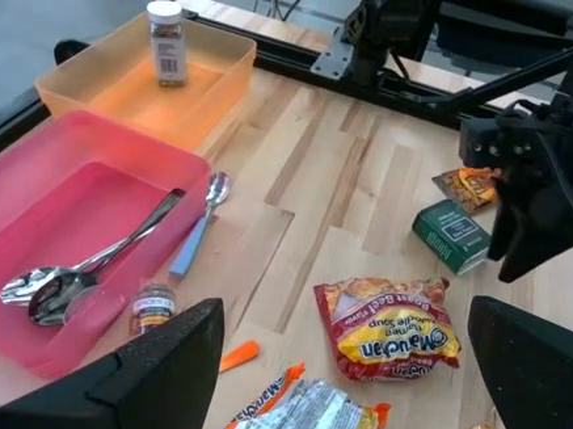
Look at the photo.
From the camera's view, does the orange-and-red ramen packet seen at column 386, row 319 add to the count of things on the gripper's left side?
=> no
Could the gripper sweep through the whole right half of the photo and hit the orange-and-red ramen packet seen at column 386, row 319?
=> yes
